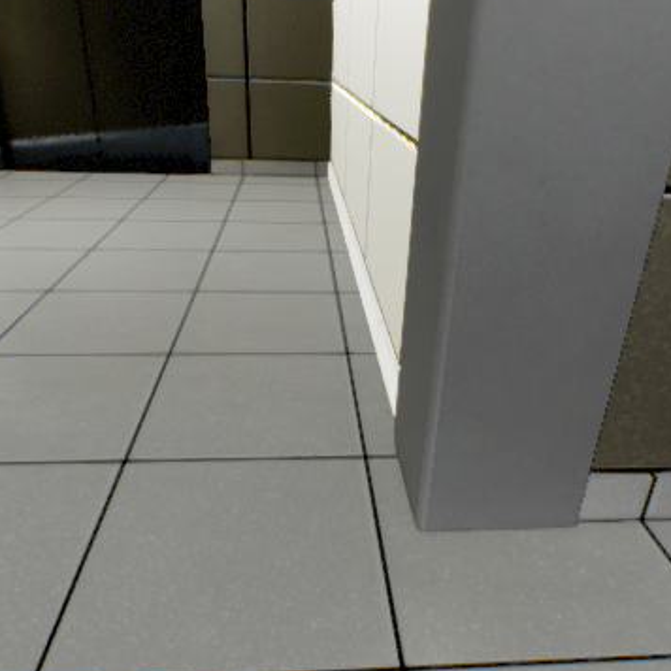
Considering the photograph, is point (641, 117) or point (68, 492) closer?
point (641, 117)

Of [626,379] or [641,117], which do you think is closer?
[641,117]

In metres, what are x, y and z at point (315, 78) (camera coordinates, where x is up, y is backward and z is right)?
(1.67, -4.02, -0.12)

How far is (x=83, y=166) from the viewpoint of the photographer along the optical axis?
4.27m

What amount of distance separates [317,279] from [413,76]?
1109 mm

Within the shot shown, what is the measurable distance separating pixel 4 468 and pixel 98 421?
0.22m

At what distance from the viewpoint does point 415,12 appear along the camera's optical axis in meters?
1.26

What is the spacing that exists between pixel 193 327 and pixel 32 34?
10.3ft

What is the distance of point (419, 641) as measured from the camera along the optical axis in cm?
86

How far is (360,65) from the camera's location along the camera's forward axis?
229cm

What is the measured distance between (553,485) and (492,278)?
0.42 meters

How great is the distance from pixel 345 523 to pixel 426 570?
17 centimetres

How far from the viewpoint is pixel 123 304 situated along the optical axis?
2.03 m

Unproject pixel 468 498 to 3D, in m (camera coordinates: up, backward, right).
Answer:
(-0.29, -1.05, 0.24)

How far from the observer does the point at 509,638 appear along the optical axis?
0.87 metres

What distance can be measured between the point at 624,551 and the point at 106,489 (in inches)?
38.0

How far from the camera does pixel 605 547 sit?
3.43 feet

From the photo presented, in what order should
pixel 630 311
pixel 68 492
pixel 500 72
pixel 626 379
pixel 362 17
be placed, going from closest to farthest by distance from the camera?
pixel 500 72 < pixel 630 311 < pixel 626 379 < pixel 68 492 < pixel 362 17

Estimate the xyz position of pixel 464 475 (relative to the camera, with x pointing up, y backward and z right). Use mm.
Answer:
(-244, -1027, 224)

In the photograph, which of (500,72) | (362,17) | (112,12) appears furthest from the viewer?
(112,12)

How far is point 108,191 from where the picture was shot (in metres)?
3.64

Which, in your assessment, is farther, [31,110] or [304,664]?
[31,110]

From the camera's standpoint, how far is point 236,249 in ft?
8.65
